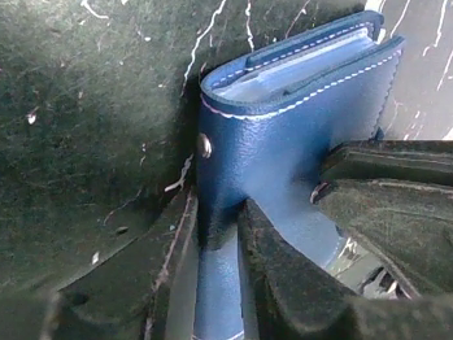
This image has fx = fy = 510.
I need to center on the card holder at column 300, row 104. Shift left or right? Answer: Going by the photo, right.
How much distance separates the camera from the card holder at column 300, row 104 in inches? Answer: Roughly 5 inches.
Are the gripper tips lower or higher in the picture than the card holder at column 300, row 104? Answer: In the picture, the gripper tips appear lower than the card holder at column 300, row 104.
